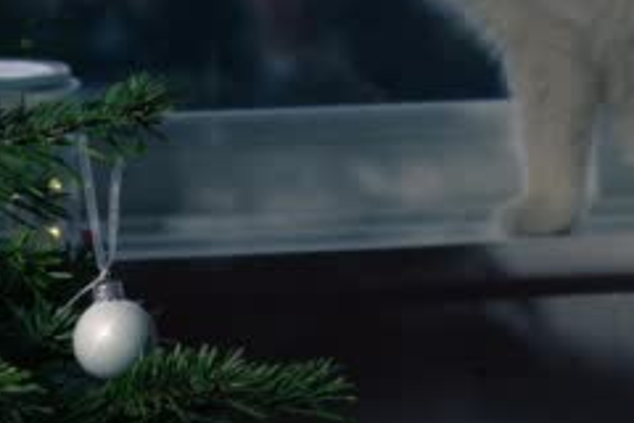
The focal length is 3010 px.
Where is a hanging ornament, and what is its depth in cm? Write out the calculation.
Location: (109, 297)
Opposite edges: (83, 136), (114, 376)
Size in the image = √((114 - 83)² + (376 - 136)²) = 242 px
True size ≈ 11.6 cm
Depth = focal length × true size / size in the image = 3010 × 11.6 / 242 = 144.3 cm
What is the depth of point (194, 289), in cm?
211.8
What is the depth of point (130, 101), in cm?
150.1
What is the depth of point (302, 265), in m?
2.13
